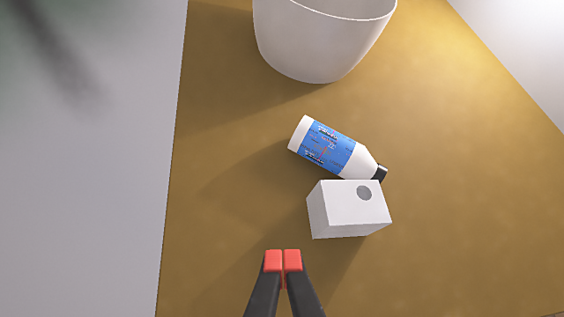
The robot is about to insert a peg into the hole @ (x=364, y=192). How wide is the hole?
about 1.9 cm
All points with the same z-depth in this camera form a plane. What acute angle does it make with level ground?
about 33 degrees
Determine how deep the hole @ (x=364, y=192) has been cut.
about 1.0 cm
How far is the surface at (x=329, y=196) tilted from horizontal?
about 1 degree
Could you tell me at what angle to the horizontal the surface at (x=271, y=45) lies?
about 80 degrees
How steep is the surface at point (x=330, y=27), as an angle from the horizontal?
about 89 degrees
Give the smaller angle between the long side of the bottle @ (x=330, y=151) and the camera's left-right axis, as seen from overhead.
about 27 degrees
